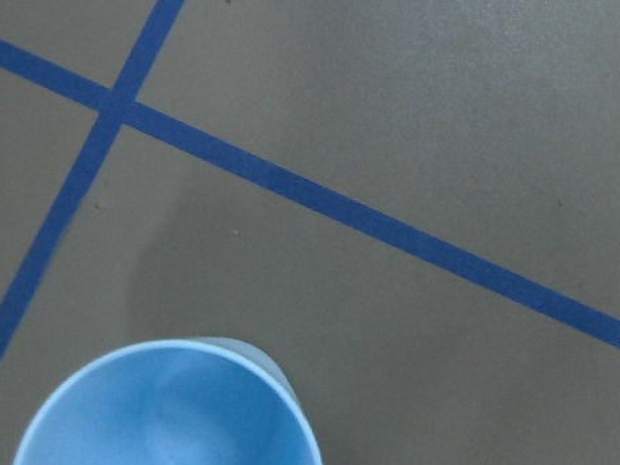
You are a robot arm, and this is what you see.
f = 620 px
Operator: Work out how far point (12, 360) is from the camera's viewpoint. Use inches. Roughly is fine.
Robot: approximately 9 inches
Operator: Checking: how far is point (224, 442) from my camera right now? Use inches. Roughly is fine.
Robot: approximately 9 inches
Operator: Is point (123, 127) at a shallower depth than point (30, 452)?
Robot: no
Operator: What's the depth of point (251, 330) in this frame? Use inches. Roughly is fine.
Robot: approximately 9 inches
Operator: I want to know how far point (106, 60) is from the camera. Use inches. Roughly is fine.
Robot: approximately 10 inches
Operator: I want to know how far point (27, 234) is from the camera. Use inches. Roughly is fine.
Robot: approximately 9 inches
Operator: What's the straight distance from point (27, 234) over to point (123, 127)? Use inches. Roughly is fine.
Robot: approximately 2 inches
